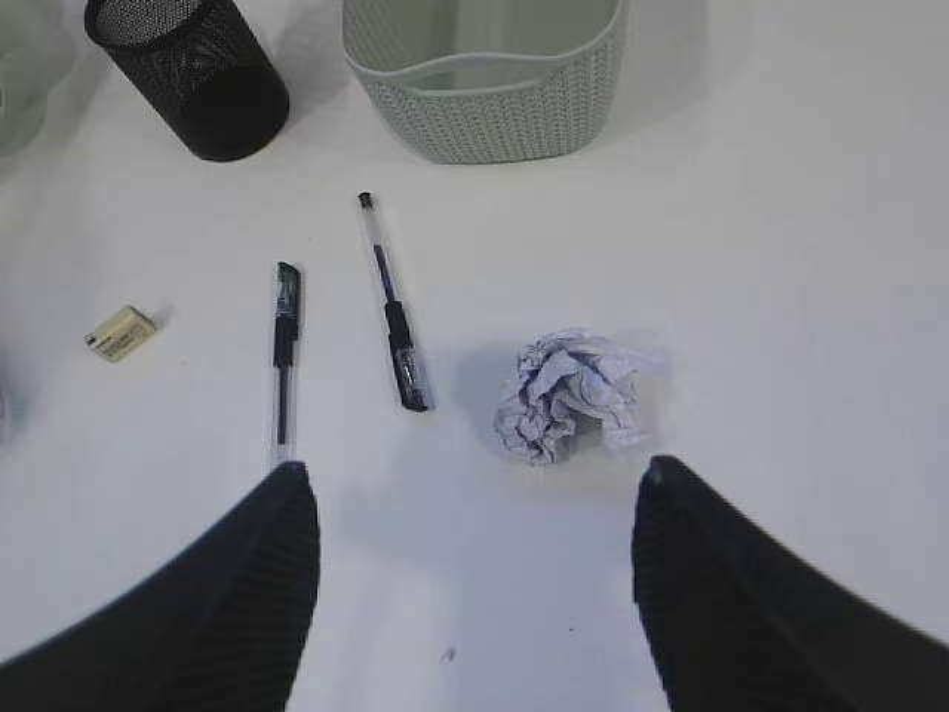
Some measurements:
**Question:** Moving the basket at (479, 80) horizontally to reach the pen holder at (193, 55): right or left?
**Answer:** Left

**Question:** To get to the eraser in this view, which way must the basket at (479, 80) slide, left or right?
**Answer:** Left

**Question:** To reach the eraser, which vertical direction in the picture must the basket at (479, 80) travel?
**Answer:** Down

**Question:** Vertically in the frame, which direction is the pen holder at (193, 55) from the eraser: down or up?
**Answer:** Up

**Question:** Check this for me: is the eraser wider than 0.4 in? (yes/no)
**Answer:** Yes

